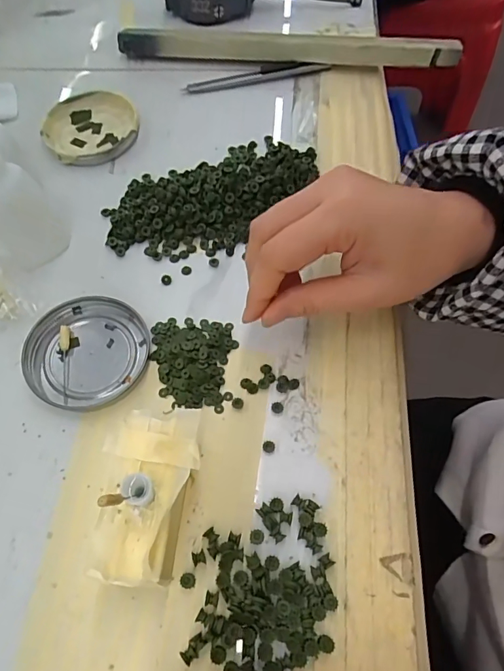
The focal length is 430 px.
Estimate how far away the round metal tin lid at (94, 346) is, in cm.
27.8
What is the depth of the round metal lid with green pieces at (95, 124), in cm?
36.4
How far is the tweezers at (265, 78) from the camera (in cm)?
38.4
